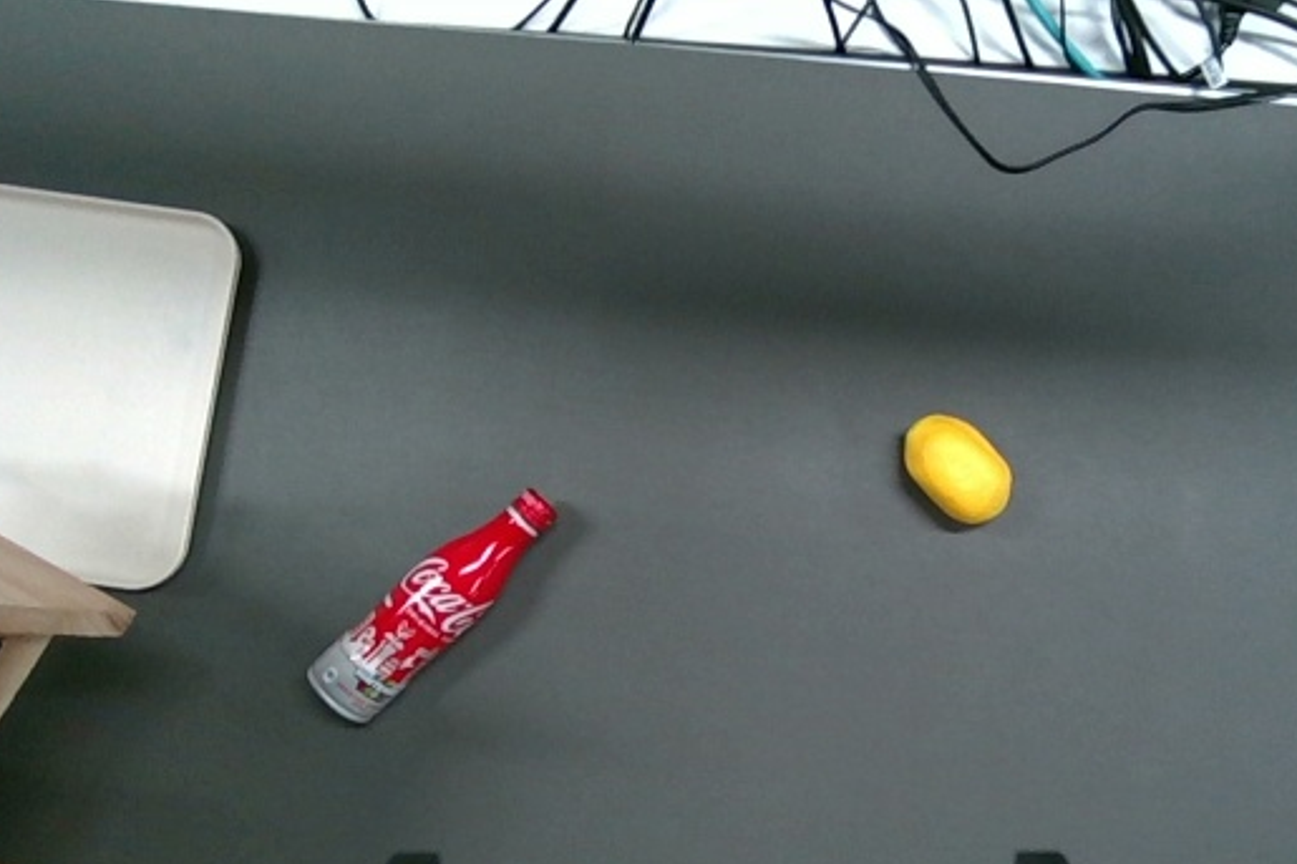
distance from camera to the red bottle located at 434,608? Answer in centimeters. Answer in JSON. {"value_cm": 62.8}
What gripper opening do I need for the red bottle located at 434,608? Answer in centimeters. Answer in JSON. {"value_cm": 5.4}
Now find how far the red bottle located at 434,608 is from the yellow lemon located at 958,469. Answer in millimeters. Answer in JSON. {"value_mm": 356}
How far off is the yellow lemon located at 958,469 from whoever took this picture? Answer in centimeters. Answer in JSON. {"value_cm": 65.2}
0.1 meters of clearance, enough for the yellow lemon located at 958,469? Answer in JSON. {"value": true}
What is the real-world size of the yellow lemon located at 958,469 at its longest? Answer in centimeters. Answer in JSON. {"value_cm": 8.6}
